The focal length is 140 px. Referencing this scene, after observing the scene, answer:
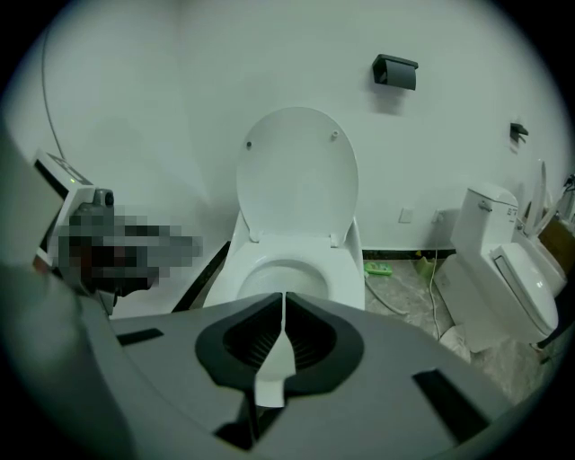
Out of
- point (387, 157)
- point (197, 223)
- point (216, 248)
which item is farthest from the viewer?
point (216, 248)

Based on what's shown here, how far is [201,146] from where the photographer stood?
66.9cm

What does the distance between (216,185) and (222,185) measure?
0.146 ft

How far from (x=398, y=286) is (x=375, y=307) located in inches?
8.79

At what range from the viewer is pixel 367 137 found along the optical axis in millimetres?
490

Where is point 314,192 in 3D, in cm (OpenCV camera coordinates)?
(7.6, -9.8, 37.6)

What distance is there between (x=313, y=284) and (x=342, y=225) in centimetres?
21.5

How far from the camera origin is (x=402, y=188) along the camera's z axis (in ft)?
1.839

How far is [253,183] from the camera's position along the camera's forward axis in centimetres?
40.5

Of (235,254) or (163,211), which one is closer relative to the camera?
(235,254)

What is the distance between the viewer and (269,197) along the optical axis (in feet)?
1.352

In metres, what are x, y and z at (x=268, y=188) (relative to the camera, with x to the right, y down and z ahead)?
(-0.059, -0.118, 0.403)

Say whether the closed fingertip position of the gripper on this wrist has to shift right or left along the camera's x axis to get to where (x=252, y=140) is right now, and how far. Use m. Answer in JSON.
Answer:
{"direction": "left", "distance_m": 0.099}

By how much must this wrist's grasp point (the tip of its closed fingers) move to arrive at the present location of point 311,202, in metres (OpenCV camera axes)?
(0.077, -0.124, 0.281)

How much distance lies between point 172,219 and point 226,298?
628mm

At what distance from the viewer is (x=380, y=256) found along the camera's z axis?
80.6 centimetres

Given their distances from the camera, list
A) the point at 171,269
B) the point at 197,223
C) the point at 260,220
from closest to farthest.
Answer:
the point at 260,220 → the point at 171,269 → the point at 197,223

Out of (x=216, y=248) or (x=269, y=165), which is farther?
(x=216, y=248)

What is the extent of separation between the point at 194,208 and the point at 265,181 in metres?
0.639

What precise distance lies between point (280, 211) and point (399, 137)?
64.2 centimetres

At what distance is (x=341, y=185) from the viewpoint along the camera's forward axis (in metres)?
0.343

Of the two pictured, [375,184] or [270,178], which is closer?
[270,178]

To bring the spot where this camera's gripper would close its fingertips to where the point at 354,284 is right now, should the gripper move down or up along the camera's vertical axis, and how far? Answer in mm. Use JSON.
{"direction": "down", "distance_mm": 79}

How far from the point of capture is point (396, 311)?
509 mm

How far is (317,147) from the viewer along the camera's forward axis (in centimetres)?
33.1

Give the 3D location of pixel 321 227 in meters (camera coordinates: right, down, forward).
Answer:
(0.103, 0.003, 0.403)

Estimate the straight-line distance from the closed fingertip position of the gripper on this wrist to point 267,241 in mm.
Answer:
328
